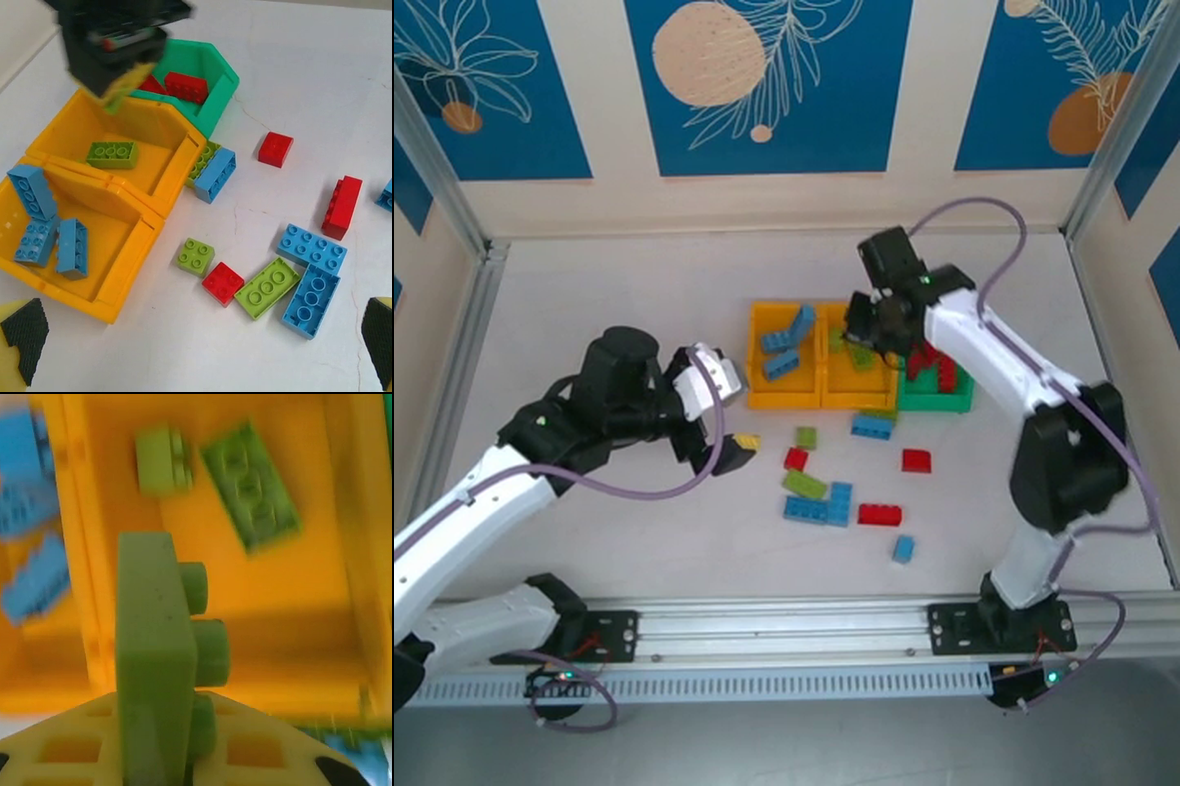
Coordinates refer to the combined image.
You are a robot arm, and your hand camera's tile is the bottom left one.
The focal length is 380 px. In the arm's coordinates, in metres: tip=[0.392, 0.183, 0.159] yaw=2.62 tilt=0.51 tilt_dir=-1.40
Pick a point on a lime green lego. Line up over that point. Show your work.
Lime green lego: pixel (157, 645)
Spot straight below the gripper: (239, 614)
Offset right in the picture ≈ 0.014 m (as if seen from straight overhead; perspective puts the point's pixel left of the landing spot)
Offset up in the picture ≈ 0.029 m (as if seen from straight overhead; perspective puts the point's pixel below the landing spot)
Picture right, in the arm's axes = (cos(yaw), sin(yaw)) = (cos(2.62), sin(2.62)) = (-0.867, 0.498)
Picture up, in the arm's axes = (-sin(yaw), cos(yaw)) = (-0.498, -0.867)
Move = offset right × picture right + offset up × picture up = 0.014 × (-0.867, 0.498) + 0.029 × (-0.498, -0.867) = (-0.027, -0.018) m
Target = tip + move = (0.392, 0.183) + (-0.027, -0.018) = (0.365, 0.165) m
Length of the move = √((-0.027)² + (-0.018)²) = 0.032 m
Lined up already (within 0.02 m)? 0.032 ≥ 0.02, so no
